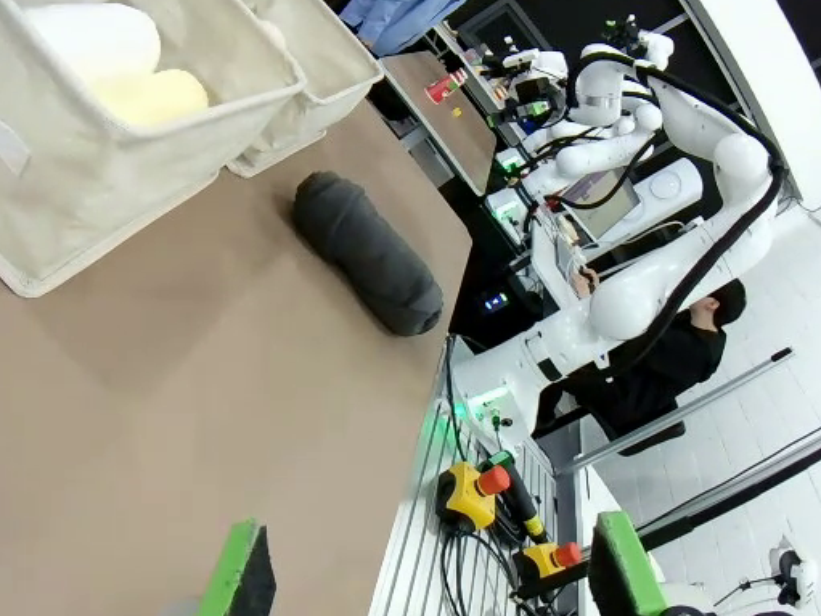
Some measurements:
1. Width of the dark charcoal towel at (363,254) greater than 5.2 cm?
yes
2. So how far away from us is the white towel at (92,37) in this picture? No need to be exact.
From where the picture was taken, the white towel at (92,37) is about 34 cm away.
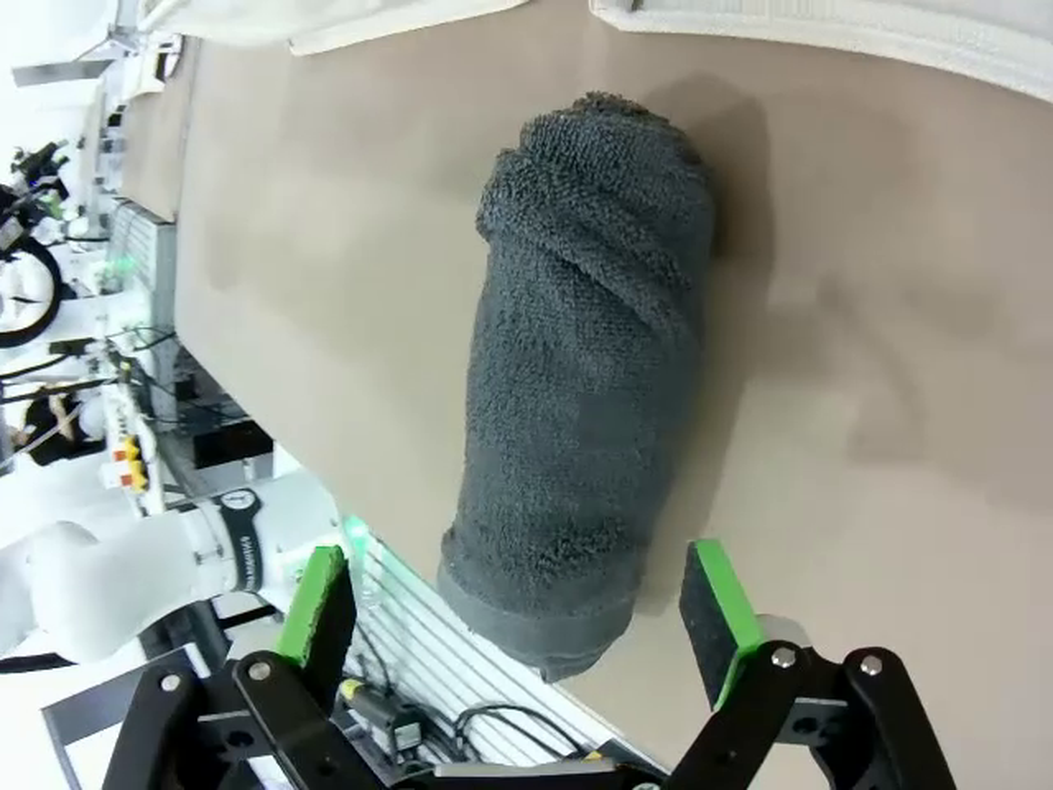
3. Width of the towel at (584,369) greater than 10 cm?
no
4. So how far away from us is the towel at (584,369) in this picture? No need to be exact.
From where the picture was taken, the towel at (584,369) is about 17 cm away.
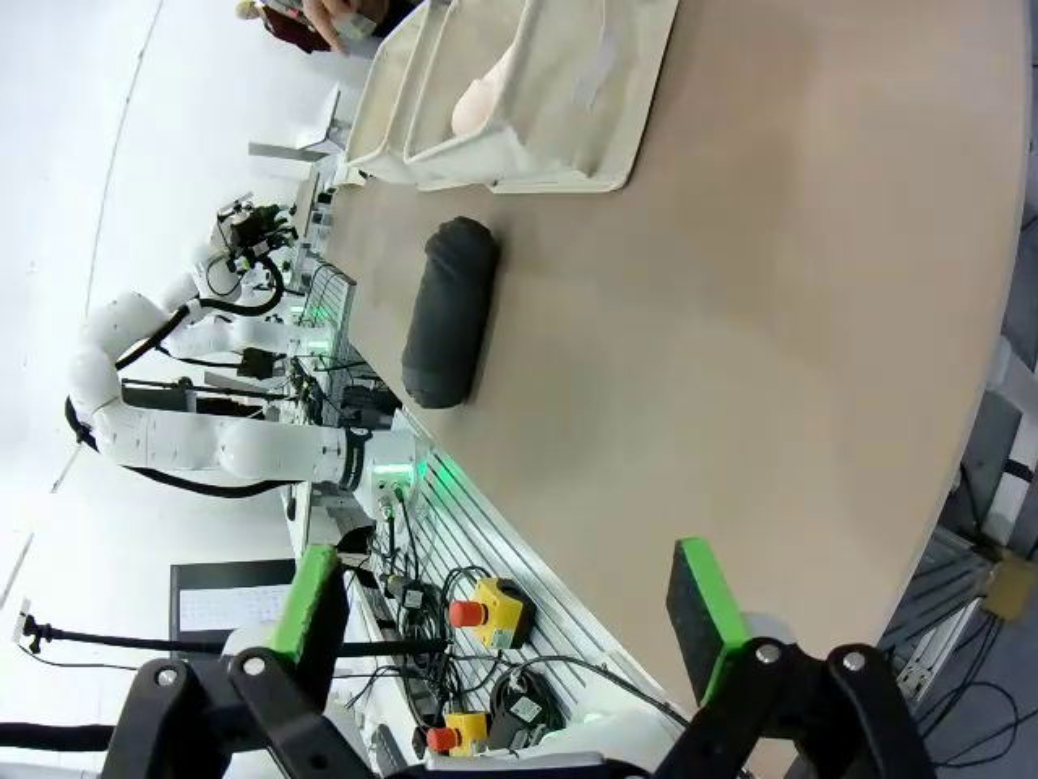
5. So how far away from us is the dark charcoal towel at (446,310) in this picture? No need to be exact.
From where the picture was taken, the dark charcoal towel at (446,310) is about 62 cm away.
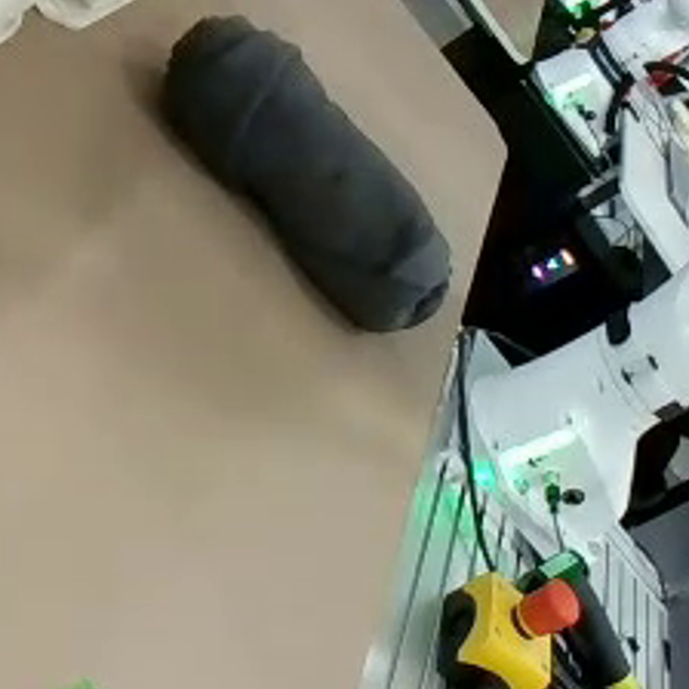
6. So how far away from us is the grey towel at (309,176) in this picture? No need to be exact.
From where the picture was taken, the grey towel at (309,176) is about 60 cm away.
